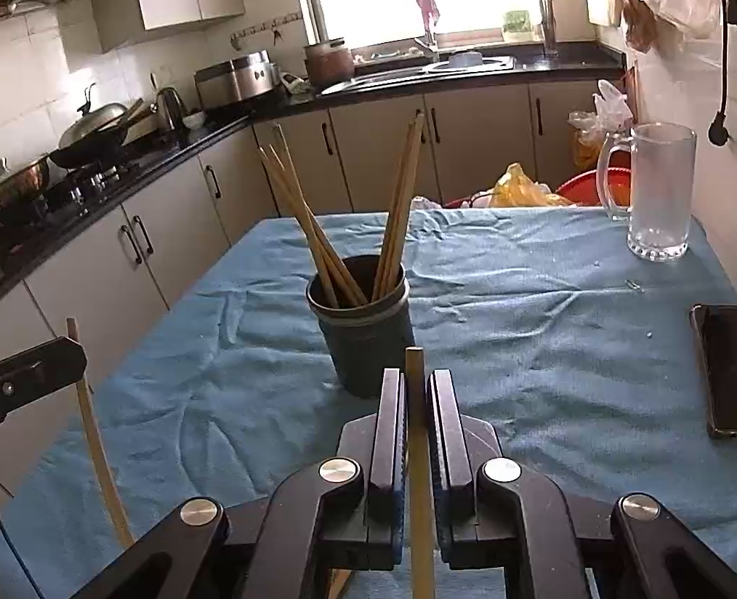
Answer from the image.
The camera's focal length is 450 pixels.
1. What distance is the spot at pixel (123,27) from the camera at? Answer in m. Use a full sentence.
The spot at pixel (123,27) sits 1.354 meters from the camera.
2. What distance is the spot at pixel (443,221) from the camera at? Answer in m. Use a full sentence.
The spot at pixel (443,221) sits 0.632 meters from the camera.
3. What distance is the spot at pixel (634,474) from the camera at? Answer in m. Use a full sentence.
The spot at pixel (634,474) sits 0.259 meters from the camera.
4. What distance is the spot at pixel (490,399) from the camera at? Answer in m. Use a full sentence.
The spot at pixel (490,399) sits 0.355 meters from the camera.
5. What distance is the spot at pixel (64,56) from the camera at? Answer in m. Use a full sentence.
The spot at pixel (64,56) sits 1.275 meters from the camera.
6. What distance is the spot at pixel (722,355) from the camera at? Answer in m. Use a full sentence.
The spot at pixel (722,355) sits 0.301 meters from the camera.
